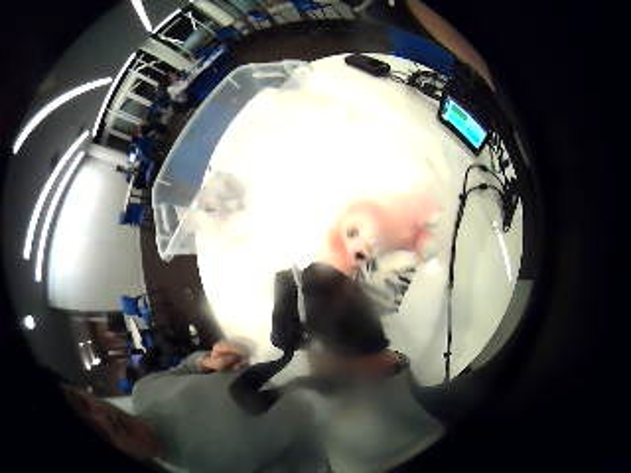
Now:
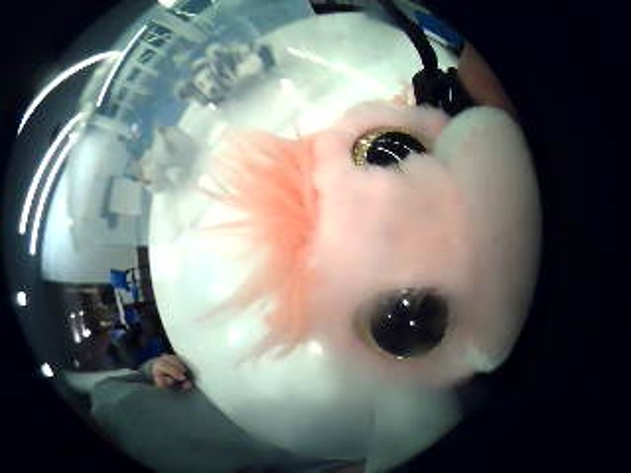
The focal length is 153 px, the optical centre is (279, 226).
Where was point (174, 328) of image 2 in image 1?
[230, 315]
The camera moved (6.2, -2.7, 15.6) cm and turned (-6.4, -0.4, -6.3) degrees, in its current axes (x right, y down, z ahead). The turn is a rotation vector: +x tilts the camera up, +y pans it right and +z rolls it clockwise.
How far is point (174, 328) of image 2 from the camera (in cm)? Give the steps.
Same point in image 1: (230, 315)
Lens distortion: too large to triangulate
Depth by eye ≈ 23.4 cm
